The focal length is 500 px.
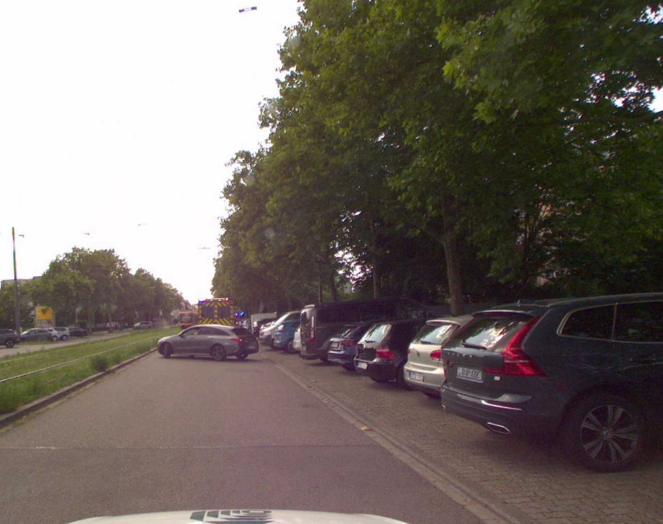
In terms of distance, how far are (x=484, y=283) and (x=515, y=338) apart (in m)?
24.5

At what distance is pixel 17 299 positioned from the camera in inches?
1949

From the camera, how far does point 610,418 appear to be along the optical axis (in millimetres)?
5183

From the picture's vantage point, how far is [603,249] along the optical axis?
26.9 m

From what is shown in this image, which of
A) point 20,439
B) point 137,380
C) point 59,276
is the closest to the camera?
point 20,439

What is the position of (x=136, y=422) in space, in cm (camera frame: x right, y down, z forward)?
(-294, 239, 689)

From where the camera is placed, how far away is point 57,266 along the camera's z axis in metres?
53.1

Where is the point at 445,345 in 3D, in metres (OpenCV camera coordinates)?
(1.31, 1.01, 6.36)

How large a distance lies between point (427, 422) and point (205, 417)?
3.34 metres

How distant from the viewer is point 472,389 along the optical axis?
5807mm

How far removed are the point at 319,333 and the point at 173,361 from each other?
5.99 meters

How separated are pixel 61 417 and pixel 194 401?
2593 millimetres

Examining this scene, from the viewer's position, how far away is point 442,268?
29143 mm

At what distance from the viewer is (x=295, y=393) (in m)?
10.4

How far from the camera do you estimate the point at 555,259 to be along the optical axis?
2884cm

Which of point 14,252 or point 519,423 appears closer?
point 519,423

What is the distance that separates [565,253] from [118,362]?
73.6 feet

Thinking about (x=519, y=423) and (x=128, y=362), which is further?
(x=128, y=362)

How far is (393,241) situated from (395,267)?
494 centimetres

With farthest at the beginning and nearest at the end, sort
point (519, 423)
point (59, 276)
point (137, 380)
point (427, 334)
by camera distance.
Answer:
1. point (59, 276)
2. point (137, 380)
3. point (427, 334)
4. point (519, 423)

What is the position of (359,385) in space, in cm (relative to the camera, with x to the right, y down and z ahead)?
(55, 272, 1119)

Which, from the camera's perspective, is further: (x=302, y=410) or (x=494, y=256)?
(x=494, y=256)

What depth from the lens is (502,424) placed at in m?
5.21
